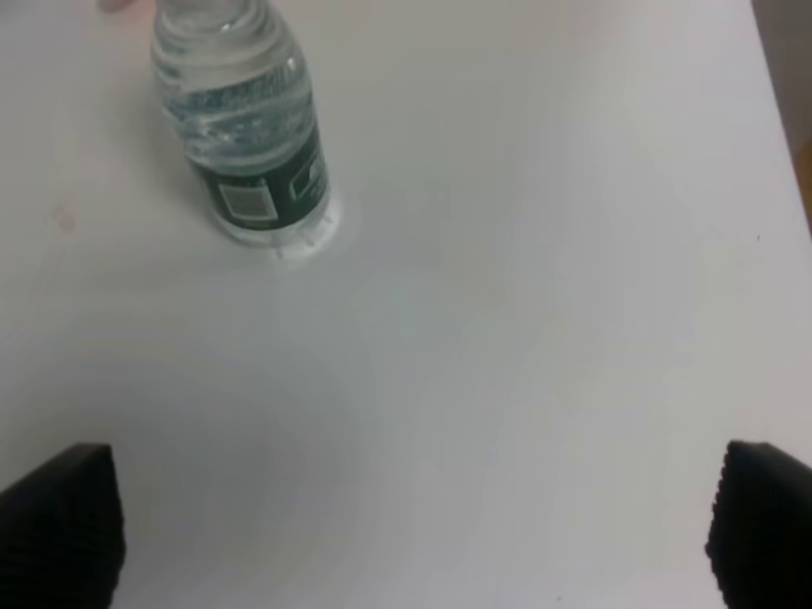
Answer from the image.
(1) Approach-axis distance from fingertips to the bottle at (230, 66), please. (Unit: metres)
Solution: 0.182 m
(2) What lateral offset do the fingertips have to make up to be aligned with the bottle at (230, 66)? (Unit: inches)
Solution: Left by 2.5 in
